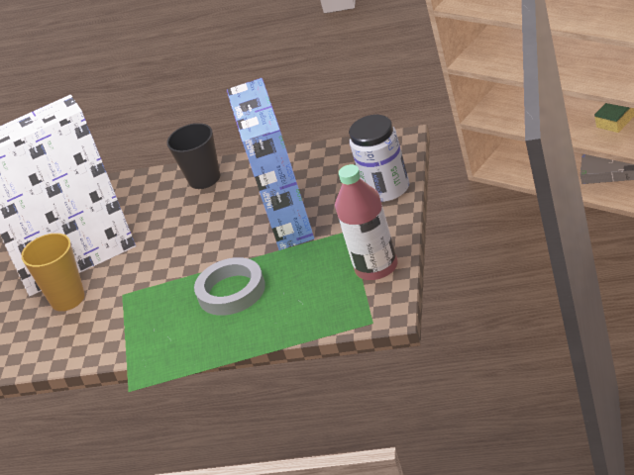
The object referred to as the cup at (195, 154) is roughly 0.4 feet long.
The true width of the bottle is 0.2 feet.
The cup at (195, 154) is approximately 0.2 feet in width.
The distance between the lens and the cup at (195, 154) is 9.3 feet.
